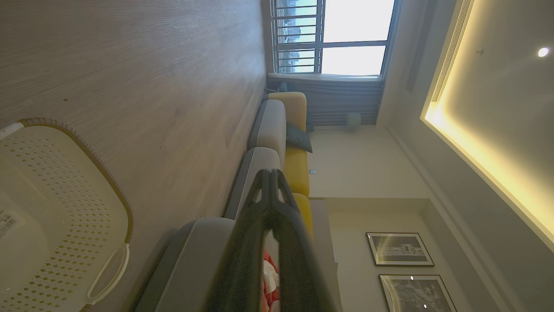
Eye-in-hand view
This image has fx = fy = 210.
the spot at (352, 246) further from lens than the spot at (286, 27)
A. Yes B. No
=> B. No
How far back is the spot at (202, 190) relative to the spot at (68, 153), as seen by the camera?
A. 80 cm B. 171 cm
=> A. 80 cm
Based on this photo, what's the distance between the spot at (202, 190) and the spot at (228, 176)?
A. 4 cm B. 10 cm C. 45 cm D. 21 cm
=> C. 45 cm
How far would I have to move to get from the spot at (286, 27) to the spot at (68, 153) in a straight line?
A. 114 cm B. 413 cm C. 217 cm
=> B. 413 cm
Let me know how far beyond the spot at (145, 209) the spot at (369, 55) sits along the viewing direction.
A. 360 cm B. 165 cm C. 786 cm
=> A. 360 cm
